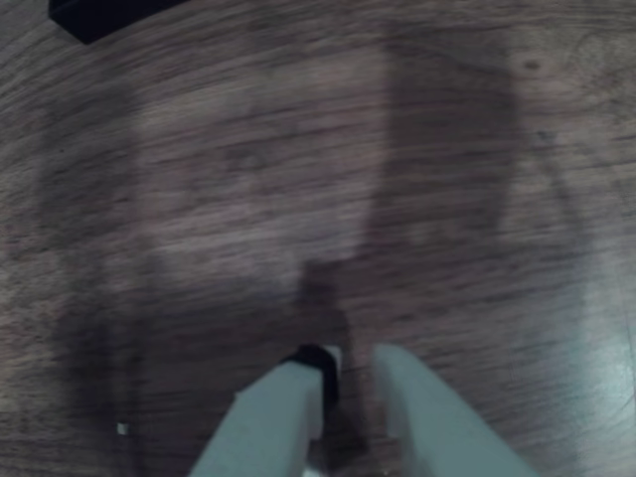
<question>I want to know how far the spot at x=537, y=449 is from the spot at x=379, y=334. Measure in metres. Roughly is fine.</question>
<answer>0.03 metres.</answer>
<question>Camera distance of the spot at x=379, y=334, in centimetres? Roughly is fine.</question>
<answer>5 centimetres.</answer>
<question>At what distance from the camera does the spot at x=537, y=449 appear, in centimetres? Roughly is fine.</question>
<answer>4 centimetres.</answer>
